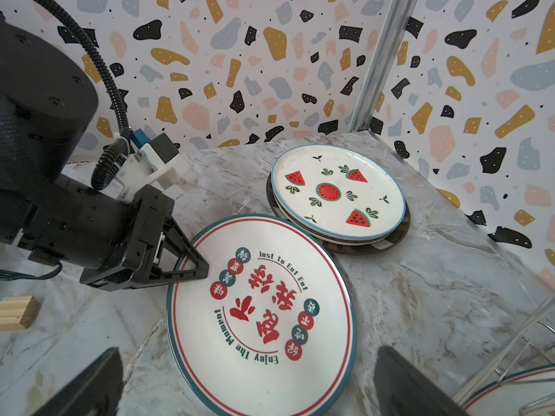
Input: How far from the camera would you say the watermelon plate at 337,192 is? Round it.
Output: 0.42m
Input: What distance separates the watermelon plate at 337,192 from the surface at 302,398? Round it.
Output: 0.27m
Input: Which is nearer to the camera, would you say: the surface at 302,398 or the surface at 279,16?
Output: the surface at 302,398
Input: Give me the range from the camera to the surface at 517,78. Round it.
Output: 0.42m
